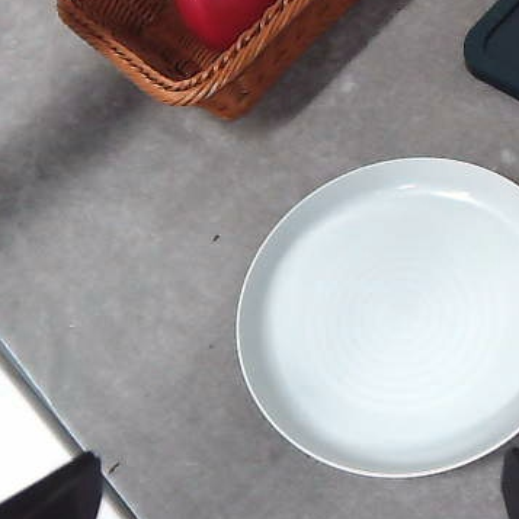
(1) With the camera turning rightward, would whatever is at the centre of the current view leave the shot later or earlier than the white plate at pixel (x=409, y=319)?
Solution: earlier
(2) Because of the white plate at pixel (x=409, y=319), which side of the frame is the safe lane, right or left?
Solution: left
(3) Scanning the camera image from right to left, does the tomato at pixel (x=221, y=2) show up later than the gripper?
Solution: yes
